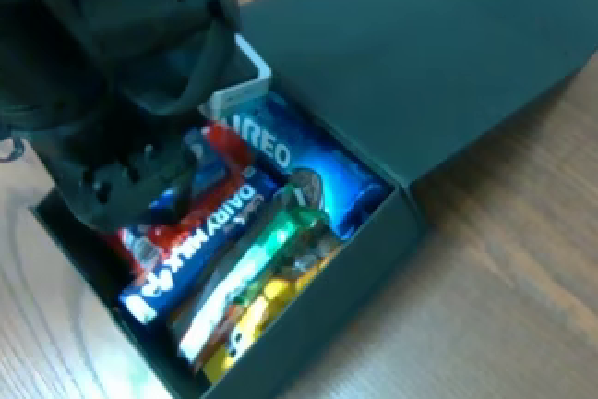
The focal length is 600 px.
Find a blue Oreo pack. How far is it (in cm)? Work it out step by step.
Location: (340, 185)
Endpoints: (286, 176), (326, 135)
Size in pixels = √((326 - 286)² + (176 - 135)²) = 57 px
True size ≈ 3.6 cm
Distance = focal length · true size / size in pixels = 600 · 3.6 / 57 = 37.9 cm
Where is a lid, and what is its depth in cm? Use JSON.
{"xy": [418, 39], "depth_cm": 42.9}
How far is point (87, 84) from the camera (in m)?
0.265
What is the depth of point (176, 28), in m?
0.236
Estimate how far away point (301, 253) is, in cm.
37.1
